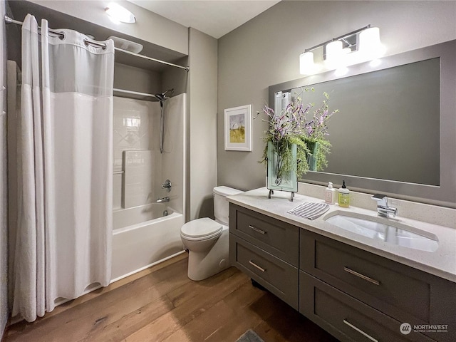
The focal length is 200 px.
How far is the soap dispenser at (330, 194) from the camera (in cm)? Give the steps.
Opposite edges: (331, 182), (329, 204)
Actual span ≈ 16.0 cm
Span in pixels = √((331 − 329)² + (204 − 182)²) = 22 px
Distance = focal length × actual span / span in pixels = 200 × 16.0 / 22 = 145.5 cm
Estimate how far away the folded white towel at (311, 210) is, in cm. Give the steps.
Opposite edges: (288, 211), (327, 211)
Actual span ≈ 24.5 cm
Span in pixels = 327 − 288 = 39 px
Distance = focal length × actual span / span in pixels = 200 × 24.5 / 39 = 125.6 cm
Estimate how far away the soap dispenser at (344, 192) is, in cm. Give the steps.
Opposite edges: (343, 180), (343, 207)
Actual span ≈ 18.2 cm
Span in pixels = 207 − 180 = 27 px
Distance = focal length × actual span / span in pixels = 200 × 18.2 / 27 = 134.8 cm
